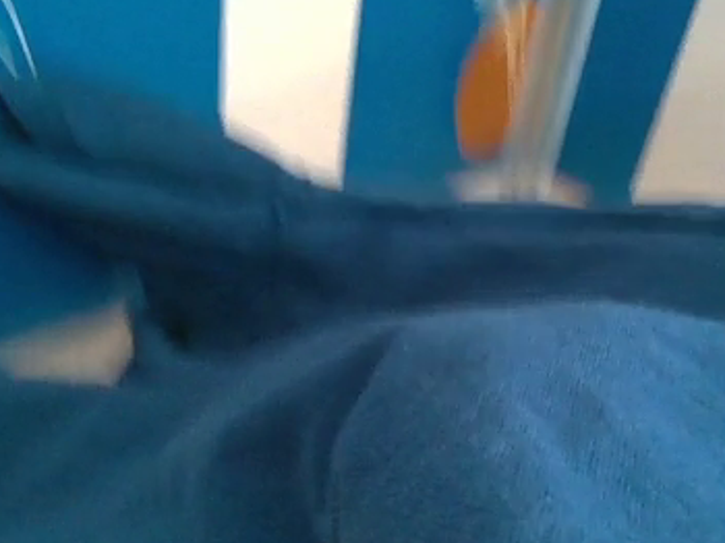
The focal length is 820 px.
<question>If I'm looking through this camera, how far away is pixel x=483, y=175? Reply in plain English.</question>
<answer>The depth is 87.5 cm.</answer>
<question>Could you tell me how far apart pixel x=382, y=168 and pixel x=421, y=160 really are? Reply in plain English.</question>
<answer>Roughly 5.5 cm.</answer>
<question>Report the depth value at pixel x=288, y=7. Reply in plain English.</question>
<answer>About 58.4 cm from the camera.</answer>
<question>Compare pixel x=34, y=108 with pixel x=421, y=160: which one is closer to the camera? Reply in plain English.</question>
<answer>Pixel x=34, y=108, it seems.</answer>
